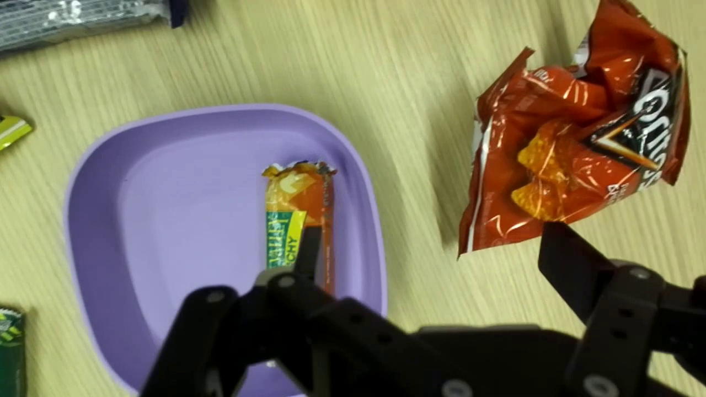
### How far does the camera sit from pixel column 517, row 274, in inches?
about 11.0 in

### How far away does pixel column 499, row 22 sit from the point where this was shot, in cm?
about 25.0 cm

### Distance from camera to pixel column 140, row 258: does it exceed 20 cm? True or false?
true

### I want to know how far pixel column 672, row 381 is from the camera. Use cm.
about 29.7 cm

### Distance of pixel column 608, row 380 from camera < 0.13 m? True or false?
true

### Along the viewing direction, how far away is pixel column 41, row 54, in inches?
about 9.8 in

